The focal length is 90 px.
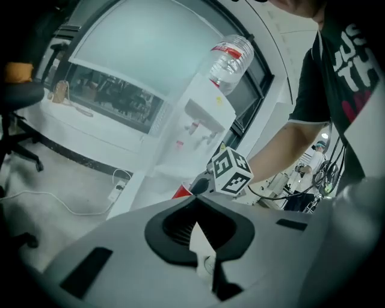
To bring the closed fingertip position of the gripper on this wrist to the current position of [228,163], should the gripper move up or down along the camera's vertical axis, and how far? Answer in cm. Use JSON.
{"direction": "up", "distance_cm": 3.3}

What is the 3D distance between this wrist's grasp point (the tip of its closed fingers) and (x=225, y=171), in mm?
83

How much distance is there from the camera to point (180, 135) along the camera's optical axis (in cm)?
35.9

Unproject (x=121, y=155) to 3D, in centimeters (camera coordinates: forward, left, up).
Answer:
(58.4, 55.2, -2.2)

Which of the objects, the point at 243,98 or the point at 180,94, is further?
the point at 243,98

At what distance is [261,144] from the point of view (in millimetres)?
1182

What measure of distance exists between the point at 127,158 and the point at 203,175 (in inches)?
25.00

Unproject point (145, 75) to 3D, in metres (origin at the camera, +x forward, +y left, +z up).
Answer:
(0.669, 0.477, 0.759)

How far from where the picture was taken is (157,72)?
698mm

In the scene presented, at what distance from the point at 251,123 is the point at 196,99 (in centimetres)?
151.4

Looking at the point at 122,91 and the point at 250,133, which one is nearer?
the point at 122,91

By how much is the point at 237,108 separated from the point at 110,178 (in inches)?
74.99

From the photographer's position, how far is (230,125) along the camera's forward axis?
0.441 metres

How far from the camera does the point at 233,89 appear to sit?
1.413ft

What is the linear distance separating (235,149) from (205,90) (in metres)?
1.404

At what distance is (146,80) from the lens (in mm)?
701

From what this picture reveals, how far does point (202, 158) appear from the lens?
474 mm

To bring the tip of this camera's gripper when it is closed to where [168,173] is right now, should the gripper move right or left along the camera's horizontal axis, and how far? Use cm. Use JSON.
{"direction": "left", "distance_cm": 12.1}

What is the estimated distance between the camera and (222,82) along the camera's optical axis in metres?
0.379

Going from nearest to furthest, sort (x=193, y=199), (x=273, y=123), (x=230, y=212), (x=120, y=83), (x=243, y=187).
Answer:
(x=230, y=212) → (x=193, y=199) → (x=243, y=187) → (x=120, y=83) → (x=273, y=123)

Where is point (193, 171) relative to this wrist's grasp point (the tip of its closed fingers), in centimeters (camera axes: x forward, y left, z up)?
(37.2, 1.1, -4.6)

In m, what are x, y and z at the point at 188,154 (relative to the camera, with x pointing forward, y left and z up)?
(0.426, 0.025, -0.008)

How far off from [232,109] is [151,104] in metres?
0.854

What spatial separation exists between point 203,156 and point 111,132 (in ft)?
2.154

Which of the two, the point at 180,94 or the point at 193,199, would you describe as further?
the point at 180,94

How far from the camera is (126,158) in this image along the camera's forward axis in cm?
60.6

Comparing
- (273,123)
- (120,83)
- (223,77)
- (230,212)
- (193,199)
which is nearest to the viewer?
(230,212)
